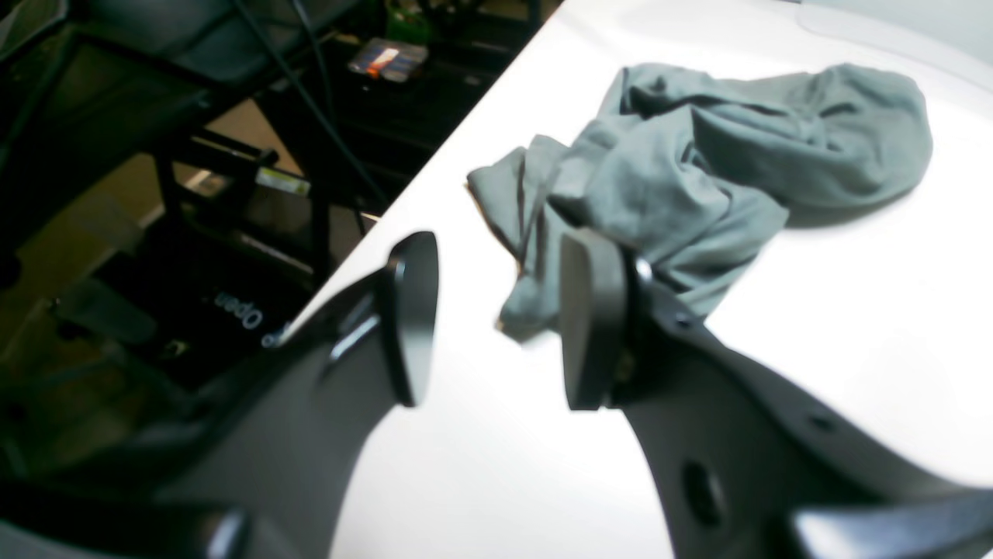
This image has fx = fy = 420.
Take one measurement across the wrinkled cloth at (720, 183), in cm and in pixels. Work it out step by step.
Real span ≈ 35.8 cm
Edges: (484, 214), (929, 157)
Apparent span = sqrt((929 - 484)^2 + (214 - 157)^2) = 449 px
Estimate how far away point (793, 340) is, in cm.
27.5
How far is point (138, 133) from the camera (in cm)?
33.7
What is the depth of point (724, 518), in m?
0.063
